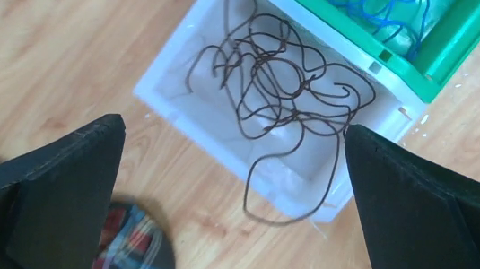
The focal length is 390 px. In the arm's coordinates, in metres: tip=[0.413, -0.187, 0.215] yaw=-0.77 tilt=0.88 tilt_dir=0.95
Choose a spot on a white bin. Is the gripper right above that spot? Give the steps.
White bin: at (161, 89)
Spot straight below the gripper: (275, 100)
Gap right in the image ≈ -0.078 m
Gap up in the image ≈ 0.010 m
Image right, in the arm's axes = (cos(yaw), sin(yaw)) = (cos(-0.77), sin(-0.77)) = (0.718, -0.696)
Image up, in the arm's axes = (-sin(yaw), cos(yaw)) = (0.696, 0.718)
Move = gap right * image right + gap up * image up = -0.078 * (0.718, -0.696) + 0.010 * (0.696, 0.718) = (-0.049, 0.061) m
Goal = tip + move = (0.413, -0.187) + (-0.049, 0.061) = (0.364, -0.126) m
Distance to move = sqrt((-0.049)^2 + 0.061^2) = 0.078 m
Lined up (within 0.02 m)? 0.078 >= 0.02, so no
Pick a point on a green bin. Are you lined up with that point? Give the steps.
Green bin: at (475, 17)
Spot straight below the gripper: (275, 100)
Gap right in the image ≈ 0.144 m
Gap up in the image ≈ 0.064 m
Image right, in the arm's axes = (cos(yaw), sin(yaw)) = (cos(-0.77), sin(-0.77)) = (0.718, -0.696)
Image up, in the arm's axes = (-sin(yaw), cos(yaw)) = (0.696, 0.718)
Move = gap right * image right + gap up * image up = 0.144 * (0.718, -0.696) + 0.064 * (0.696, 0.718) = (0.148, -0.054) m
Goal = tip + move = (0.413, -0.187) + (0.148, -0.054) = (0.561, -0.241) m
Distance to move = sqrt(0.148^2 + (-0.054)^2) = 0.158 m
Lined up (within 0.02 m)? 0.158 >= 0.02, so no
